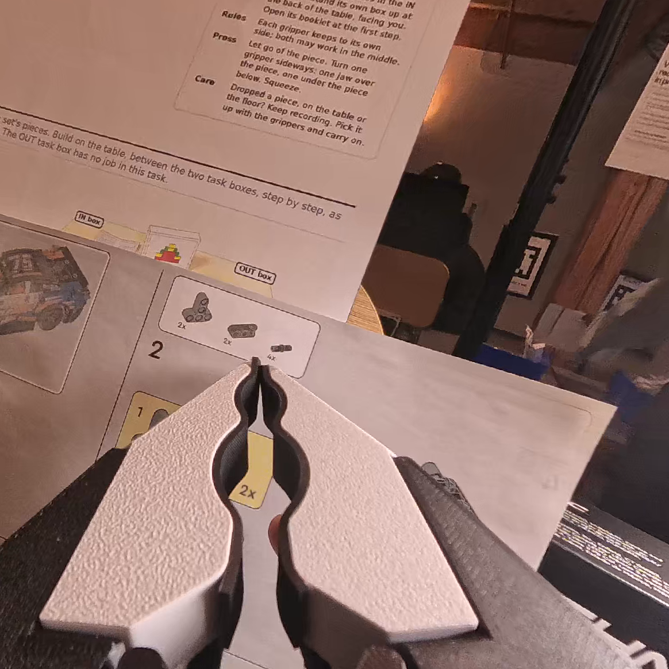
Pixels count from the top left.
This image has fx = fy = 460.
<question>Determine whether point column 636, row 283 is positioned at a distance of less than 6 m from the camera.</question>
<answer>yep</answer>
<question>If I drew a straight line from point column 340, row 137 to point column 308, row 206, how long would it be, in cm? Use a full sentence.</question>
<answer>Measured point to point, point column 340, row 137 and point column 308, row 206 are 2.8 cm apart.</answer>
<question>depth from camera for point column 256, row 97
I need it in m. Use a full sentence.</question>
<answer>Seen from the camera, point column 256, row 97 lies at a depth of 0.192 m.</answer>
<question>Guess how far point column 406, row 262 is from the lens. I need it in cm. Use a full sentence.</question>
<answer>Measured from the camera, point column 406, row 262 is 132.0 cm away.</answer>
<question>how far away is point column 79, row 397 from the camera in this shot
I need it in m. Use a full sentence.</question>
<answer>The depth of point column 79, row 397 is 0.157 m.</answer>
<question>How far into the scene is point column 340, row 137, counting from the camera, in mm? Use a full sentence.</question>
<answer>Point column 340, row 137 appears at a camera distance of 187 mm.</answer>
